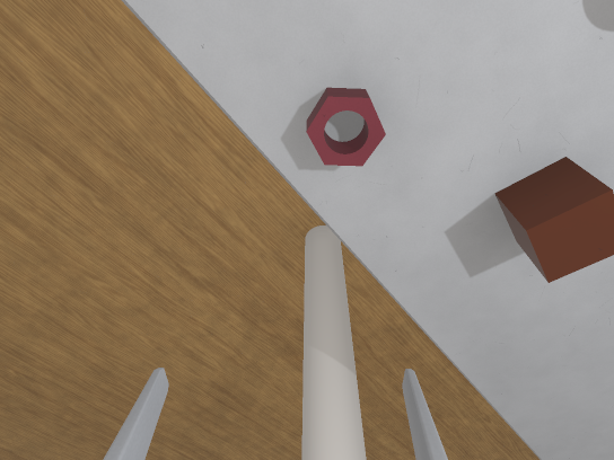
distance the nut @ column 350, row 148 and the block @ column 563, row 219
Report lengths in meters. about 0.105 meters
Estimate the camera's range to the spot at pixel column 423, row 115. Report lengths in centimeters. about 19.8 centimeters
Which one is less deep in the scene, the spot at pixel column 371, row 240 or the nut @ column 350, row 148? the nut @ column 350, row 148
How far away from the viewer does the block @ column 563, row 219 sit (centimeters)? about 18.4 centimeters
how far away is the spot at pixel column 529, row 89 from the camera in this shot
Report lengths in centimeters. about 19.1 centimeters
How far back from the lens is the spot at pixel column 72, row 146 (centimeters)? about 88.8 centimeters
